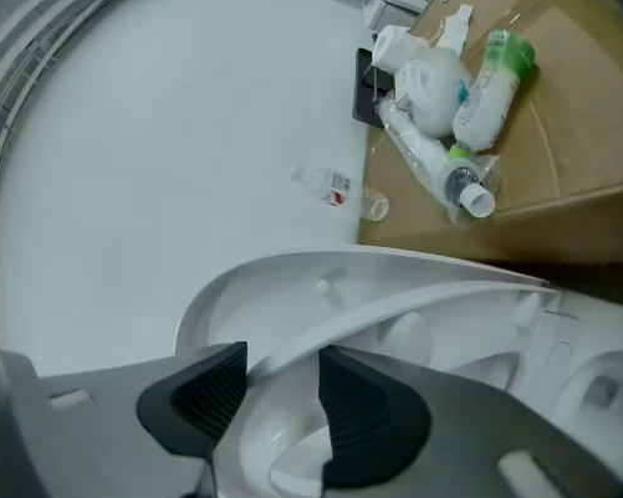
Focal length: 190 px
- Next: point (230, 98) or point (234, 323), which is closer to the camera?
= point (234, 323)
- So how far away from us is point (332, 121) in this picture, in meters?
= 0.505
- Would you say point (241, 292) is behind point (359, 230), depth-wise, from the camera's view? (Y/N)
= N
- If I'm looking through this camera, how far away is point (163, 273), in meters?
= 0.387
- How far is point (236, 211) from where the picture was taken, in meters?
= 0.438
